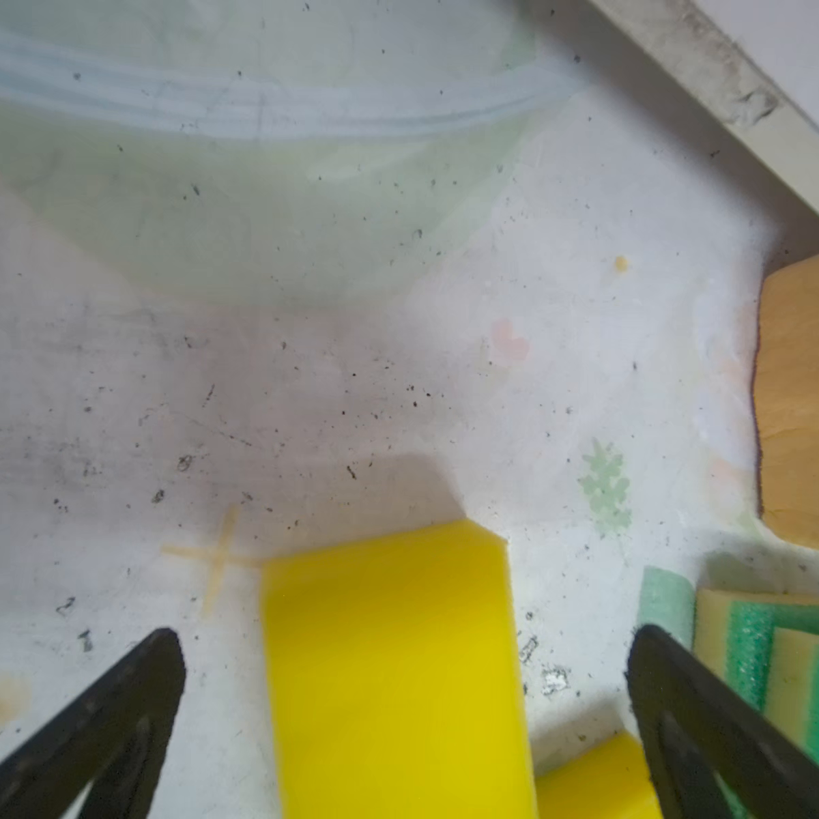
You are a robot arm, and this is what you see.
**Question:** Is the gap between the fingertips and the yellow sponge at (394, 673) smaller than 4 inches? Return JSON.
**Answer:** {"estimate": true}

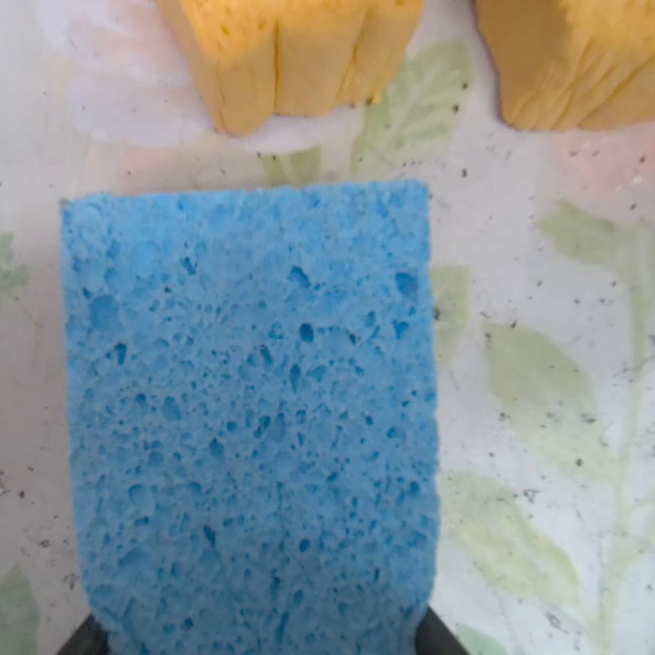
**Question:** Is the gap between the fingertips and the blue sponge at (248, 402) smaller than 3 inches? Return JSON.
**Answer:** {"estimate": true}

